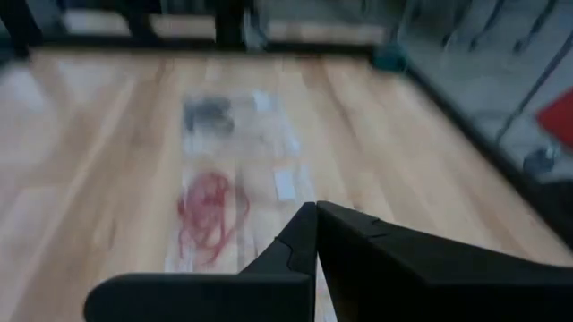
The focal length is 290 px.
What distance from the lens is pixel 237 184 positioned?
341 mm

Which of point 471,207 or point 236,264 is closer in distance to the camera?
point 236,264

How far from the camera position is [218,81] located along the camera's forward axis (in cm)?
51.1

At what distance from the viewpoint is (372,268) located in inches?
2.54

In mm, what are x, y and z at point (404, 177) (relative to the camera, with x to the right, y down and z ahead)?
(152, 18, 377)

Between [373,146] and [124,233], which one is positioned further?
[373,146]

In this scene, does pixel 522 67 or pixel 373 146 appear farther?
pixel 522 67

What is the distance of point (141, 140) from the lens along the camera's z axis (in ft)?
1.242

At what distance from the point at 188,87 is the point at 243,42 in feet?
0.589

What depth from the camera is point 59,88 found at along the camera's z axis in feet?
1.469

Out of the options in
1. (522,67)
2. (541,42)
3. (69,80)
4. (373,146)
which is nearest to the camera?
(373,146)

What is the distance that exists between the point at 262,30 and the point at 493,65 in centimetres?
284.0

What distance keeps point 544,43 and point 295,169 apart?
4036 millimetres

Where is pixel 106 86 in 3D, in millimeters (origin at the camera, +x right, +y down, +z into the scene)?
(-293, -125, 466)

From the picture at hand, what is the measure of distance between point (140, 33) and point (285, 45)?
282 mm

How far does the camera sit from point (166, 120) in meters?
0.416

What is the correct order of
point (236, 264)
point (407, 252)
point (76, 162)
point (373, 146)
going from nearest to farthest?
point (407, 252) → point (236, 264) → point (76, 162) → point (373, 146)

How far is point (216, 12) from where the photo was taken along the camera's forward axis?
0.546 meters

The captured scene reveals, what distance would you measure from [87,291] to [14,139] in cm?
25.0

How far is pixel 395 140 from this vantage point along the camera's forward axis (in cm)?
43.3

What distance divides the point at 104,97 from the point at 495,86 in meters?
2.736

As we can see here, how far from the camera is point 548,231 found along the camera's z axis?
33.6 cm

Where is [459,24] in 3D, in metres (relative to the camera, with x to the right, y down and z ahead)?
(1.721, -1.393, 2.878)
